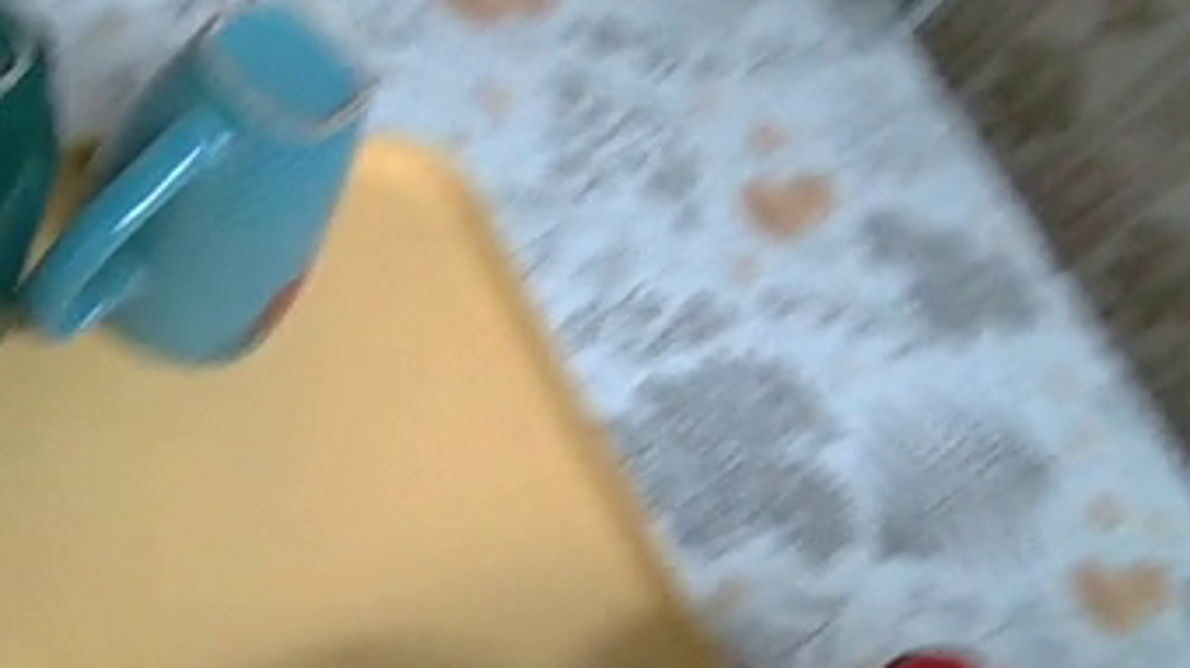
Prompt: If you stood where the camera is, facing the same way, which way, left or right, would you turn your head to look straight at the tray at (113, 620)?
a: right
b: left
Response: b

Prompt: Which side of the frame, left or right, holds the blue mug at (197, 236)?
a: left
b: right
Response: a

